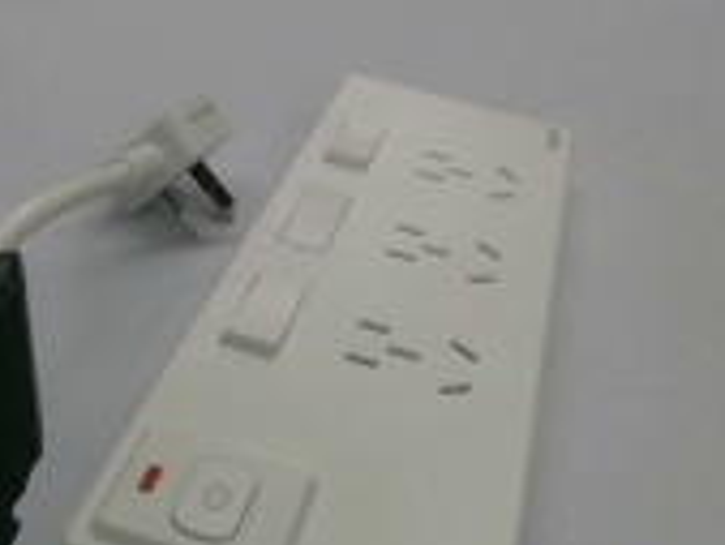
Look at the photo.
**Compare the depth of pixel column 461, row 139 and pixel column 268, row 83. Which is farther?**
Pixel column 268, row 83.

**is the camera less than 30 centimetres away from pixel column 349, row 384
Reply YES or NO.**
YES.

**Pixel column 195, row 126 nearer to the lens than pixel column 555, row 538? Reply YES or NO.**
NO.

**What's the camera's distance to pixel column 564, row 100? Write numbers in words.**
Forty centimetres.

**Need depth of pixel column 576, row 328 from the camera. Write numbers in words.**
Twenty-eight centimetres.

**Kindly provide the distance between pixel column 195, row 126 and pixel column 564, row 100. Write numbers in words.**
Nineteen centimetres.

**Taking depth into account, what's the distance between pixel column 268, row 83 and pixel column 555, row 538? Write numbers in words.**
Twenty-two centimetres.

